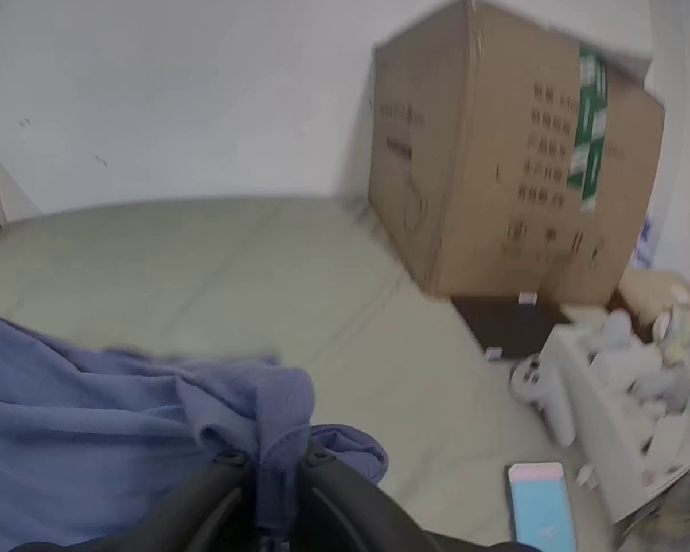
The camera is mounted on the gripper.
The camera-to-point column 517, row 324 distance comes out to 21.2 inches.
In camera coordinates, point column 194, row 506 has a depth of 2.3 inches.
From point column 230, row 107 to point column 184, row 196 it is 13.7 inches.
